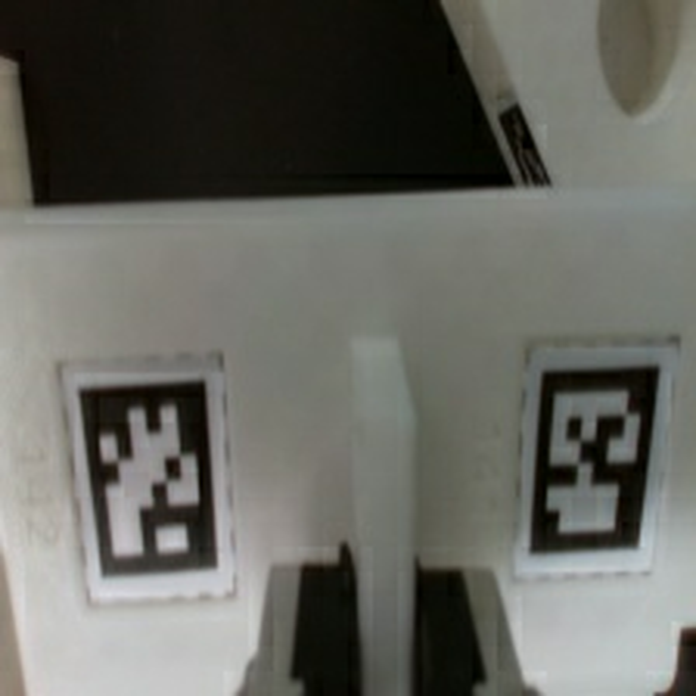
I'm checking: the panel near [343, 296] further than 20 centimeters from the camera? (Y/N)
N
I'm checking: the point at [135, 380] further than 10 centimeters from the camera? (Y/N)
N
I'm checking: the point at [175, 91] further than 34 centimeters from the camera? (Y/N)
N
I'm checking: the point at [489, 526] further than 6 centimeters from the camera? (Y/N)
Y
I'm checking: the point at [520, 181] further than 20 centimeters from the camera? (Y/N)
N
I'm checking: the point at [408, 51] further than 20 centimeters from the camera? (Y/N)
N
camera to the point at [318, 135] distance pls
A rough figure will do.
15 centimeters, roughly.
